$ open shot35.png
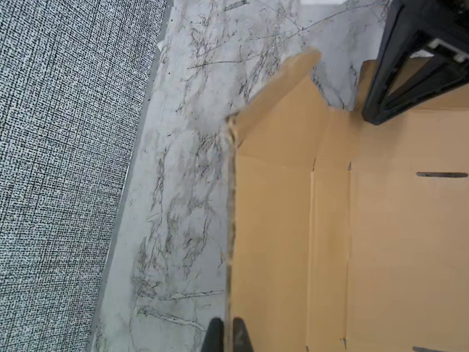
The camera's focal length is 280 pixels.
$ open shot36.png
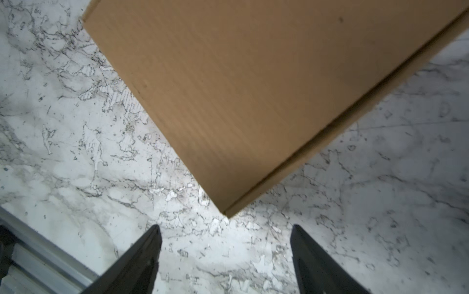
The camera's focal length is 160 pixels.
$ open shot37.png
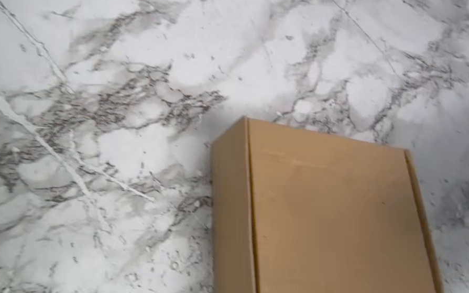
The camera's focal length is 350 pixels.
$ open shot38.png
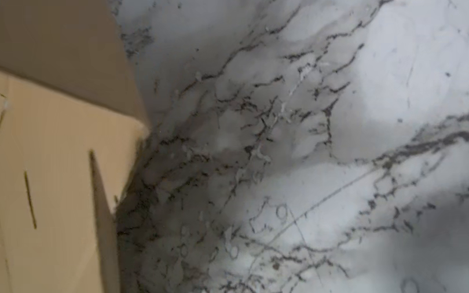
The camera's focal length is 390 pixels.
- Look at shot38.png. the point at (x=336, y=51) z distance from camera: 14 centimetres
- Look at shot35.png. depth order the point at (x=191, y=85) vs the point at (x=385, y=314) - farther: the point at (x=191, y=85)
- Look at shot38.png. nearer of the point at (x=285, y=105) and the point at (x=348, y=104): the point at (x=348, y=104)
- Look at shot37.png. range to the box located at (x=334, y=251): 24 centimetres
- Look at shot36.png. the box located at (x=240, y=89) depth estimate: 8 centimetres
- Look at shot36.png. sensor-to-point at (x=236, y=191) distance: 8 centimetres
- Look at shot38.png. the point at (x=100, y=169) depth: 14 centimetres
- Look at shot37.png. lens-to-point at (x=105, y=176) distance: 23 centimetres
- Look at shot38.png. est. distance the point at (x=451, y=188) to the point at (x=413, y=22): 5 centimetres
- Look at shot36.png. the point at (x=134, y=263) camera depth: 7 centimetres
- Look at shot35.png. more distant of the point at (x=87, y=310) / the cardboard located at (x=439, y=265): the point at (x=87, y=310)
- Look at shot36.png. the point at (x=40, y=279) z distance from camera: 19 centimetres
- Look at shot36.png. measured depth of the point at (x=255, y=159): 8 centimetres
